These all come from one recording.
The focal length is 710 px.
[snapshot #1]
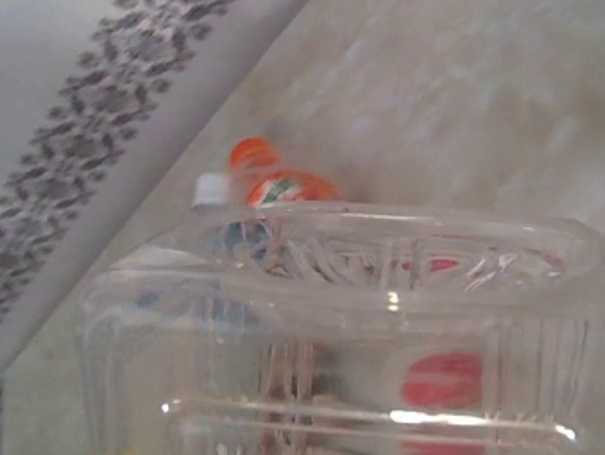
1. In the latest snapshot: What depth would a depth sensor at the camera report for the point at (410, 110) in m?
0.376 m
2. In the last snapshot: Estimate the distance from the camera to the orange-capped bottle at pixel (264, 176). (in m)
0.387 m
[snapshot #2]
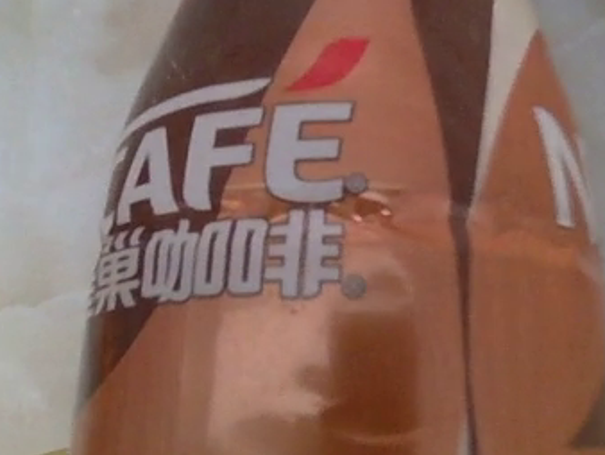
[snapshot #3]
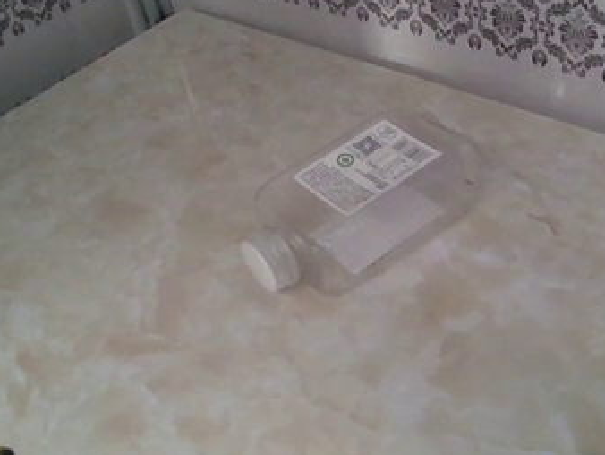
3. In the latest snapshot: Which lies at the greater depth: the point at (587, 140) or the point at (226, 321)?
the point at (587, 140)
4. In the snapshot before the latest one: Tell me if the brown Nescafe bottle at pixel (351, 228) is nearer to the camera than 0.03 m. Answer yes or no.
no
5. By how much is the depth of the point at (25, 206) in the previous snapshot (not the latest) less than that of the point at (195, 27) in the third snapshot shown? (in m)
0.644 m
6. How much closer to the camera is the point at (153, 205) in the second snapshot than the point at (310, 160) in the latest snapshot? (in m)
0.419 m
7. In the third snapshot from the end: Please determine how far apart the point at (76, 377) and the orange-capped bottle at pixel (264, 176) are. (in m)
0.392 m
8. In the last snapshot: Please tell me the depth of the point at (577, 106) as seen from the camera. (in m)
0.557 m
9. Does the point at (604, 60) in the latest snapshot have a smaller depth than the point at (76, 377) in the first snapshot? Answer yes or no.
yes
